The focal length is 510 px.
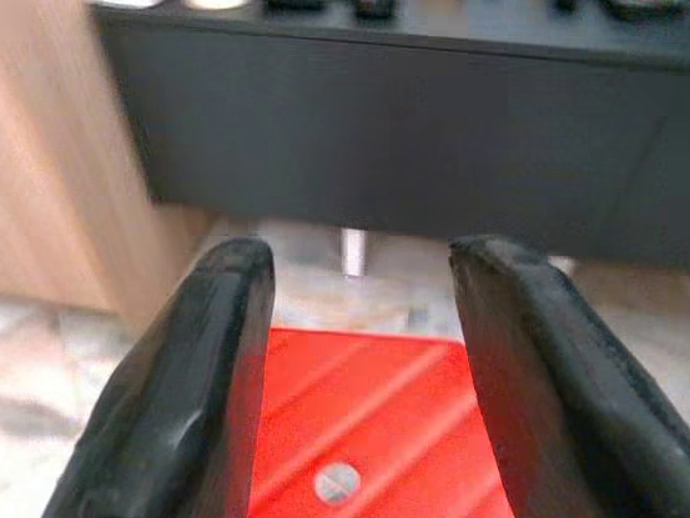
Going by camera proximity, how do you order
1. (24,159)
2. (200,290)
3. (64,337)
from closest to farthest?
(200,290) < (24,159) < (64,337)

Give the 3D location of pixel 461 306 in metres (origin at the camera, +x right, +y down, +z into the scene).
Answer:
(0.023, 0.009, 0.100)

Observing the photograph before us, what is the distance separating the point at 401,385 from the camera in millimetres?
397

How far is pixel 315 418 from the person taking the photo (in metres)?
0.375

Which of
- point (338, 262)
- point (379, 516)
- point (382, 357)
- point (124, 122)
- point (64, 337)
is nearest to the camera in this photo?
point (379, 516)

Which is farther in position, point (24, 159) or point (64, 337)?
point (64, 337)

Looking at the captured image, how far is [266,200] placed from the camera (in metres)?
0.858

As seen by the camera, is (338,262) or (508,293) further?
(338,262)

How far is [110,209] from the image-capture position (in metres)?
0.800

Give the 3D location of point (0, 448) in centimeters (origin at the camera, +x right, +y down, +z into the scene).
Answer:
(-55.4, 30.5, 81.2)

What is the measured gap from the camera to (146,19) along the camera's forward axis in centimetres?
66.6

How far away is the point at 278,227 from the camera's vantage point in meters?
1.194

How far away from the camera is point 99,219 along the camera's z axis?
2.550ft

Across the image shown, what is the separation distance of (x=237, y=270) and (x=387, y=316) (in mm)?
940

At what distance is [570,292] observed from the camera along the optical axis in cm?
6.9

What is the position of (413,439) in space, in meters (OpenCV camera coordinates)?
(0.049, 0.130, 0.362)

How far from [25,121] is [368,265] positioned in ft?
2.255

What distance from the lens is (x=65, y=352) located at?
93.5 centimetres

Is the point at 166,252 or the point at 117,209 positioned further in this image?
the point at 166,252

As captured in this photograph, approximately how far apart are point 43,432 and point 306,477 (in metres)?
0.689

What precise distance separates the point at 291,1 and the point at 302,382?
530 mm

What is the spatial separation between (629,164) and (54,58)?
2.558 feet

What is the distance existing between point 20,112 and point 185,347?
0.694 meters
